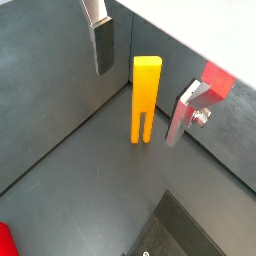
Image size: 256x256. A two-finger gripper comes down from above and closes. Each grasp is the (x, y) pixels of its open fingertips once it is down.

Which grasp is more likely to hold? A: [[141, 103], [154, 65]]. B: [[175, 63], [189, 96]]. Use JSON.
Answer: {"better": "A", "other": "misses"}

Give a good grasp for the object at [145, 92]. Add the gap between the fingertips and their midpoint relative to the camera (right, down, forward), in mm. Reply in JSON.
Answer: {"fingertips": [[122, 82], [168, 83]], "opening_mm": 72, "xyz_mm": [31, -52, 239]}

